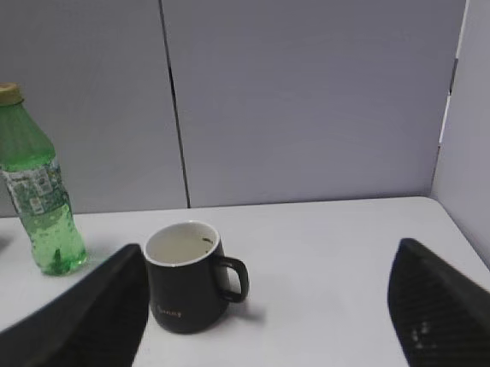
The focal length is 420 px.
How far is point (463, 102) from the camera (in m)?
0.574
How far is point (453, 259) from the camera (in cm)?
52.6
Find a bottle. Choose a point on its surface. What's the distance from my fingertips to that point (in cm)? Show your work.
Where the fingertips would meet: at (271, 277), depth: about 12.1 cm
Bottle: at (29, 166), depth: about 45.8 cm
Forward = object depth - fingertip depth = 45.8 - 12.1 = 33.7 cm
Right of the fingertips: about -26.5 cm
Down from the fingertips: about -5.1 cm
Total distance = sqrt(forward^2 + right^2 + down^2) = sqrt(33.7^2 + (-26.5)^2 + (-5.1)^2) = 43.2 cm
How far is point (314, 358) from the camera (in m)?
0.412
